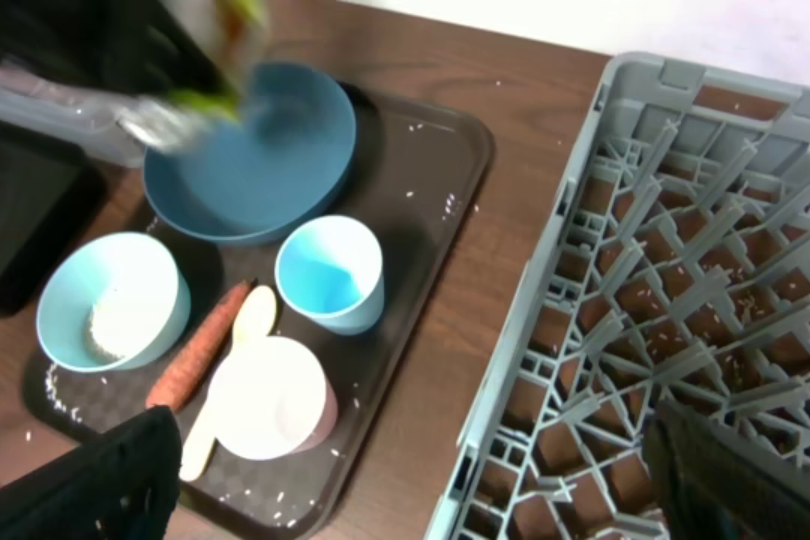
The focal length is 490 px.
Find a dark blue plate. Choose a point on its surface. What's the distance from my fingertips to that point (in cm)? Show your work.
Where the fingertips would meet: pixel (402, 446), depth: about 9.5 cm
Dark blue plate: pixel (236, 189), depth: about 48.1 cm
Ahead = object depth - fingertip depth = 48.1 - 9.5 = 38.6 cm
Right of the fingertips: about -16.5 cm
Down from the fingertips: about -11.2 cm
Distance = sqrt(ahead^2 + right^2 + down^2) = sqrt(38.6^2 + (-16.5)^2 + (-11.2)^2) = 43.4 cm
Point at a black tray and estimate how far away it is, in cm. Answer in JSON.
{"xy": [423, 149], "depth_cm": 47.6}
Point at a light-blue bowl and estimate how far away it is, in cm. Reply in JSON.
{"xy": [126, 260], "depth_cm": 43.3}
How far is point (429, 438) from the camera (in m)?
0.37
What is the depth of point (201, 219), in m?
0.46
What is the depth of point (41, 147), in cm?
52.3
